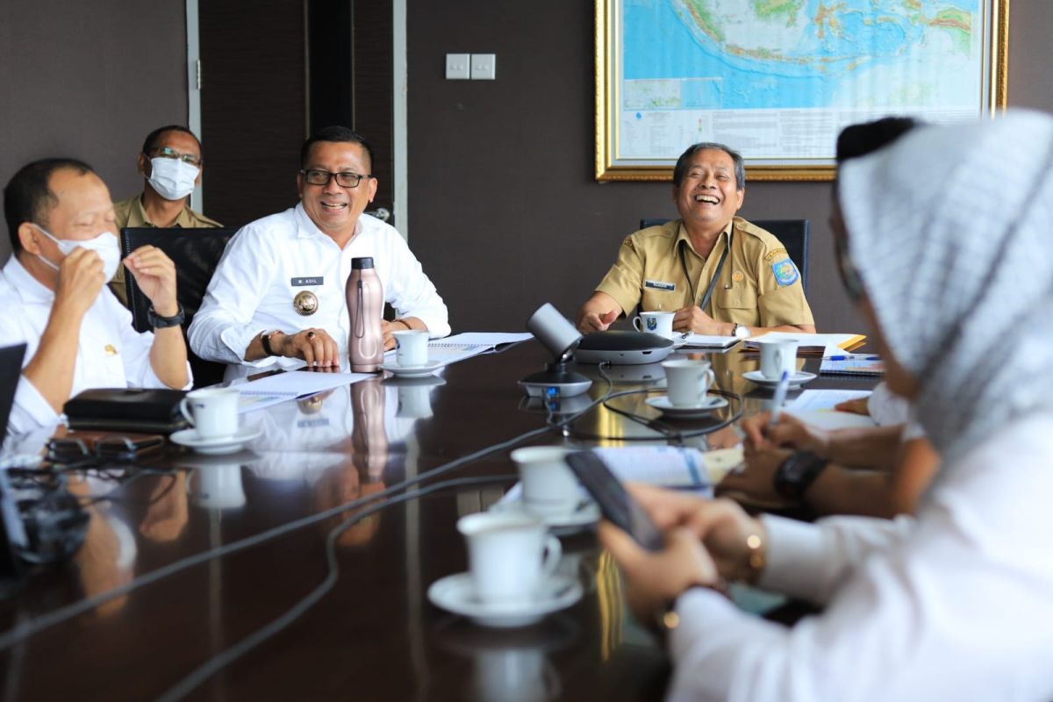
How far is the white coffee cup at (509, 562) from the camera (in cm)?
83.8
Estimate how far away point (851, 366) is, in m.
2.234
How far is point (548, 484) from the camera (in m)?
1.082
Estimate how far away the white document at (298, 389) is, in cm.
206.8
